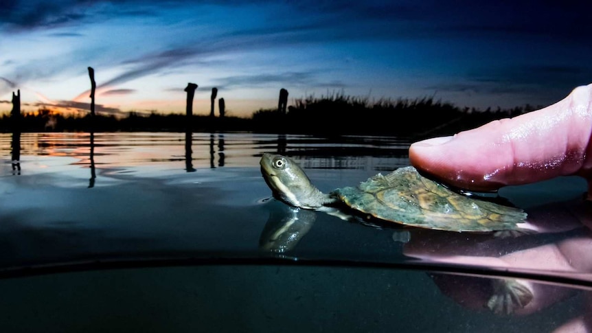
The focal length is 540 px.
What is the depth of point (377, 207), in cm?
14.4
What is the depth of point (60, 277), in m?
0.10
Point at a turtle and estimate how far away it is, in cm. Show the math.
Pixel: (397, 209)
Opposite edges: (262, 174), (531, 231)
Size in the image = √((531 - 262)² + (231 - 174)²) = 275 px
True size ≈ 7.5 cm
Distance = focal length × true size / size in the image = 540 × 7.5 / 275 = 14.7 cm
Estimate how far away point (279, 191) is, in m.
0.16
